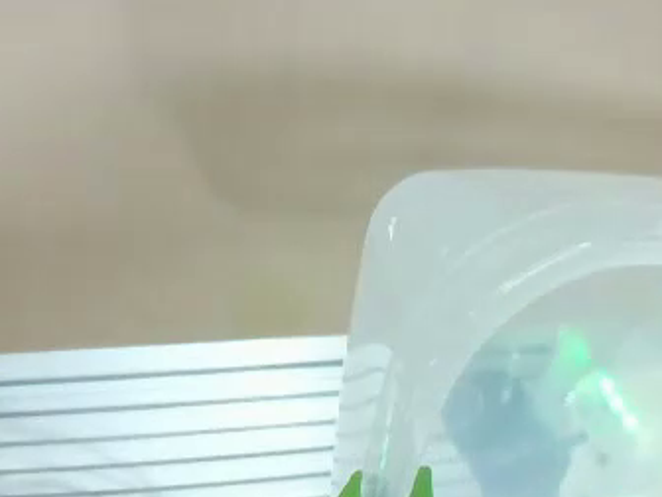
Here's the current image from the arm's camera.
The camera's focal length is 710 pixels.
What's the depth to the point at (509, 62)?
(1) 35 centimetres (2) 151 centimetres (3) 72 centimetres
1
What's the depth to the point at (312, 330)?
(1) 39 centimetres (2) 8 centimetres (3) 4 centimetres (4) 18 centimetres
1
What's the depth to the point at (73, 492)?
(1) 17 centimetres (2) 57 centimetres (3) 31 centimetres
2
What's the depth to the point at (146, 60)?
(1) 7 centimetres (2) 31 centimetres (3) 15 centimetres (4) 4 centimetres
2
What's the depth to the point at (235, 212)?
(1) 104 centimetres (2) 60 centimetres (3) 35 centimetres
3
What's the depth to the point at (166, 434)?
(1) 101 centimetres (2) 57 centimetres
2
